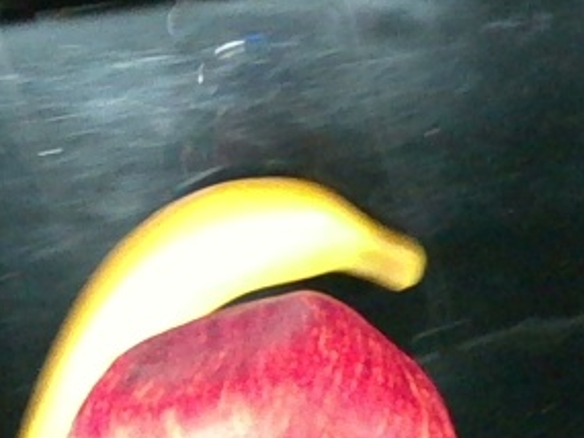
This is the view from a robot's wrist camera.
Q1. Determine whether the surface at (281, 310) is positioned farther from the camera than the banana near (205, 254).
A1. no

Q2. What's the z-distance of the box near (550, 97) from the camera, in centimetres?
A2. It's about 29.6 centimetres away.

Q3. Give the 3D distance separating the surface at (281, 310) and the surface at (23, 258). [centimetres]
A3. Roughly 19.6 centimetres.

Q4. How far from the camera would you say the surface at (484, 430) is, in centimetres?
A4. The surface at (484, 430) sits about 33.1 centimetres away.

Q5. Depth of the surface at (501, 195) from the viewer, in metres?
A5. Close to 0.305 metres.

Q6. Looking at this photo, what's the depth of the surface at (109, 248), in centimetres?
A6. Around 30.5 centimetres.

